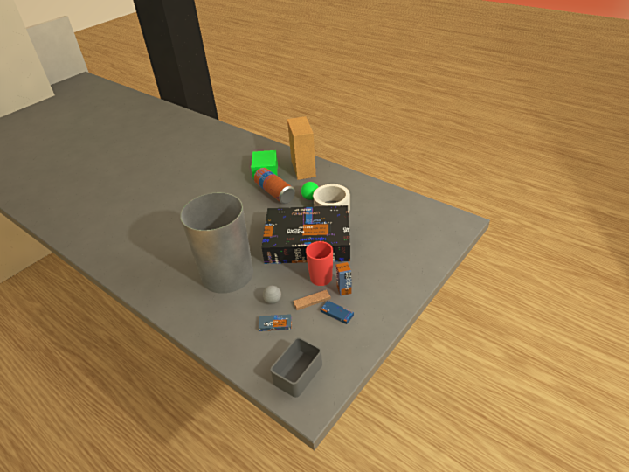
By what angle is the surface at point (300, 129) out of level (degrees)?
1
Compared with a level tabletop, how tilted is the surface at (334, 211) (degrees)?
0
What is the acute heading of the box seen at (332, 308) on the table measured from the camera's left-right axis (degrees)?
34
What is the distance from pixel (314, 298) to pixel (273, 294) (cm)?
8.8
